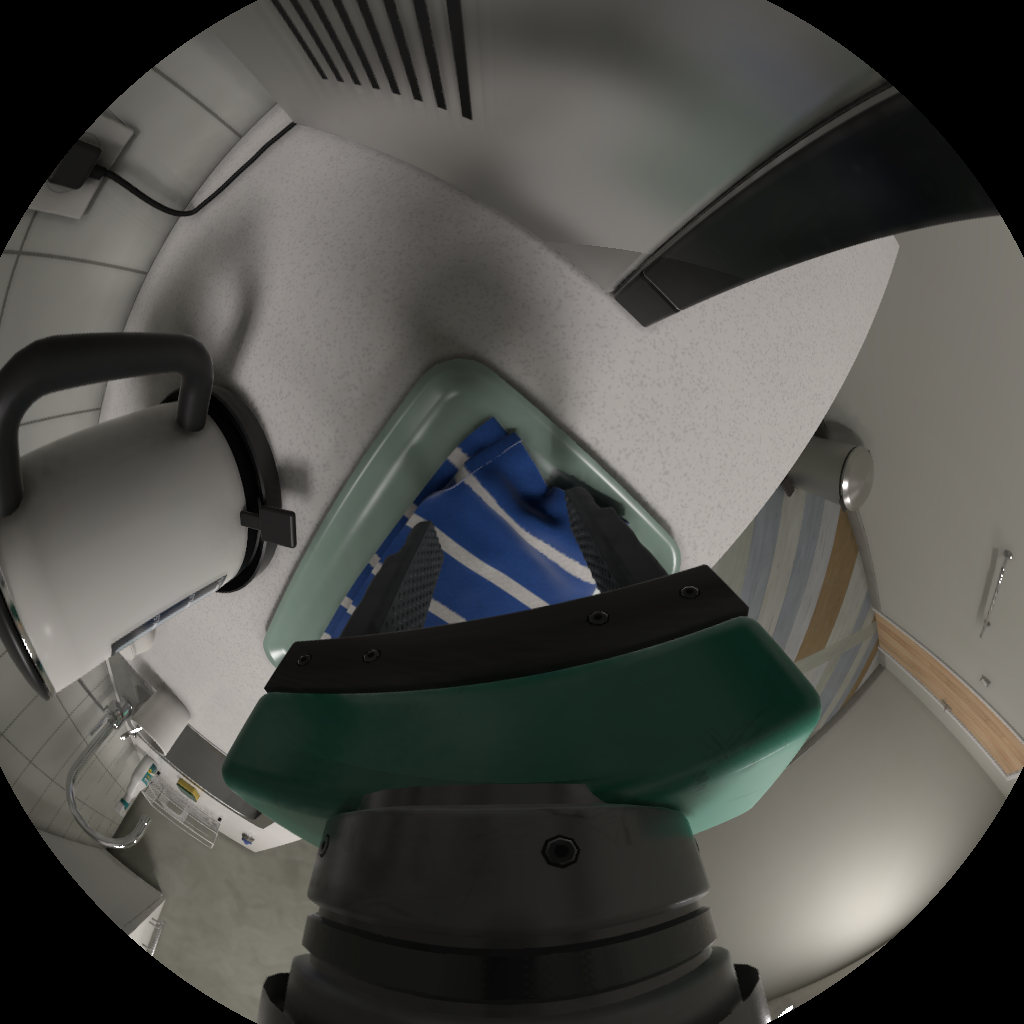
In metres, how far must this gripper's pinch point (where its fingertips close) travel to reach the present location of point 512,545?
0.05

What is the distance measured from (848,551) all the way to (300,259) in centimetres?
245.9

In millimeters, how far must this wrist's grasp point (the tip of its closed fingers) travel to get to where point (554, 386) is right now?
96

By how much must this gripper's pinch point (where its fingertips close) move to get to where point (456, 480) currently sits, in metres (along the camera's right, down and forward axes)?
(-0.029, -0.027, 0.027)

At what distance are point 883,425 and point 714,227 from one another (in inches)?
55.14

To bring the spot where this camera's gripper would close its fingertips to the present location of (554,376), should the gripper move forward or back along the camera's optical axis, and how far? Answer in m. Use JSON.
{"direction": "forward", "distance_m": 0.022}

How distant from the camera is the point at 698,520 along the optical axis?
0.791ft

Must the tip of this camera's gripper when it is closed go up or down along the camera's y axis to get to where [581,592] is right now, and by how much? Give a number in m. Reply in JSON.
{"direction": "down", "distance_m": 0.050}

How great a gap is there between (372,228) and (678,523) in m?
0.31

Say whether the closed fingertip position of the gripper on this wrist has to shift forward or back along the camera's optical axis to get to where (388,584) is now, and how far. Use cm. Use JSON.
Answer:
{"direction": "back", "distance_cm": 6.4}

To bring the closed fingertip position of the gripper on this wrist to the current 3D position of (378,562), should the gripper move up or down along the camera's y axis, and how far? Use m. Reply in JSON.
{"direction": "down", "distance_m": 0.030}

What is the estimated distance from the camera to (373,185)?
0.511 feet

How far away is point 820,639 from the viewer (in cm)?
152.1

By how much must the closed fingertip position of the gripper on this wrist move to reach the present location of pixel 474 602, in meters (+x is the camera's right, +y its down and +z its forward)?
(-0.023, 0.060, 0.064)

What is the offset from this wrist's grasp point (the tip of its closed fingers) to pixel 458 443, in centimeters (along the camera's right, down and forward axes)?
(-2.9, -5.1, 3.1)

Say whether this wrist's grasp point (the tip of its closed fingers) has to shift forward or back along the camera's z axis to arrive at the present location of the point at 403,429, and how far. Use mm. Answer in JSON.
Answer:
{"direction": "forward", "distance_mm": 19}

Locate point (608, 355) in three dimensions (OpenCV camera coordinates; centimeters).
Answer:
(6.3, -10.2, 20.4)

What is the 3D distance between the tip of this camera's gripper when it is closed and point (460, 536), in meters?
0.06

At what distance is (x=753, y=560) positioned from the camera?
50.95 inches

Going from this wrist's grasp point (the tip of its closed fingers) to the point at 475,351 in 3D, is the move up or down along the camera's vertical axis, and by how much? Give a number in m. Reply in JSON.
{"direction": "up", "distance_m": 0.109}
